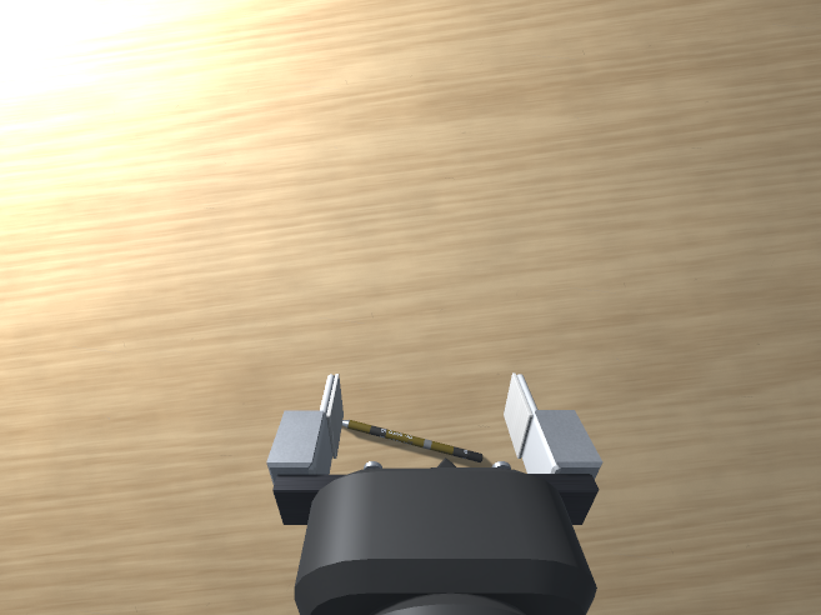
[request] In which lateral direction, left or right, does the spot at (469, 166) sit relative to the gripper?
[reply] right
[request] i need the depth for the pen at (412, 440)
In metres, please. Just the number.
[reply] 0.335
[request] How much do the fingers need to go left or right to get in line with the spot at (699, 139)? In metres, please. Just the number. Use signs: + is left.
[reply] -0.279
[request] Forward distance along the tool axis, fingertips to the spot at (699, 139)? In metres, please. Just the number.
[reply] 0.297
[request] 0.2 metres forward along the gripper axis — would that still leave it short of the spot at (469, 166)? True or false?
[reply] true
